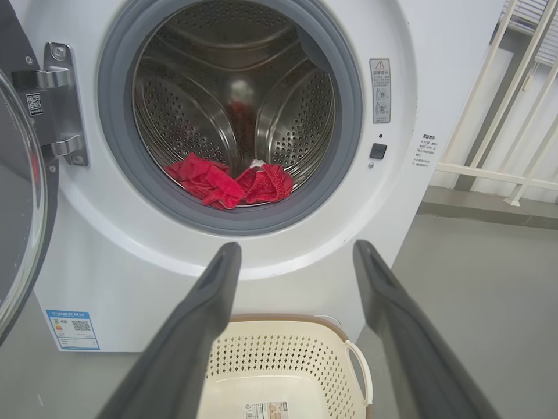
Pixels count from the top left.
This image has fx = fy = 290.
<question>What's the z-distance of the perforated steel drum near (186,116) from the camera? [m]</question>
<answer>0.712 metres</answer>
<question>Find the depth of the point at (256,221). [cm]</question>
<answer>44.8 centimetres</answer>
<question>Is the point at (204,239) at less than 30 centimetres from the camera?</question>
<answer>no</answer>
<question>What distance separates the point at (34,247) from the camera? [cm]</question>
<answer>22.5 centimetres</answer>
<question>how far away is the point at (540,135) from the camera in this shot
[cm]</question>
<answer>138.3 centimetres</answer>
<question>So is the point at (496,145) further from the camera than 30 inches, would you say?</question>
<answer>yes</answer>
